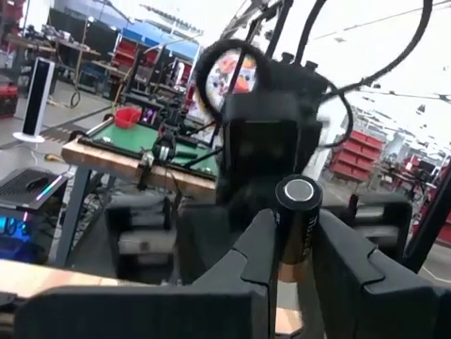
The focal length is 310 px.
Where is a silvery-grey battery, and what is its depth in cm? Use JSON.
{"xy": [298, 188], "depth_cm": 9.2}
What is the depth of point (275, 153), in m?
0.19
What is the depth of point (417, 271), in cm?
61.3
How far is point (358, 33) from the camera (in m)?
4.51
